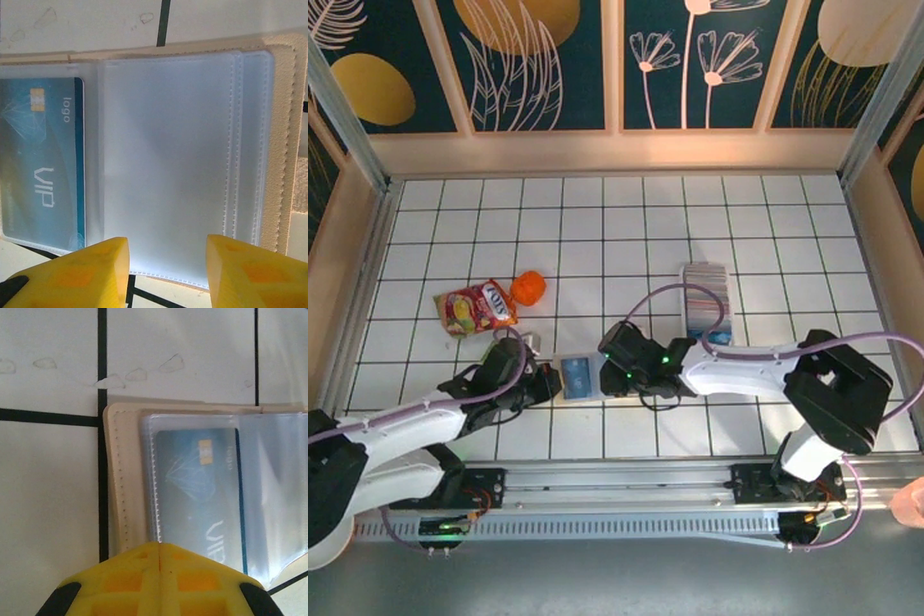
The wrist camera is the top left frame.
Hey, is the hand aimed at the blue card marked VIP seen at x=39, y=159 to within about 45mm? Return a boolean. false
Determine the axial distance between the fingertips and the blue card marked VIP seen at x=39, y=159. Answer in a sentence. Only counting the approach direction, the blue card marked VIP seen at x=39, y=159 is forward of the fingertip plane by 4.5cm.
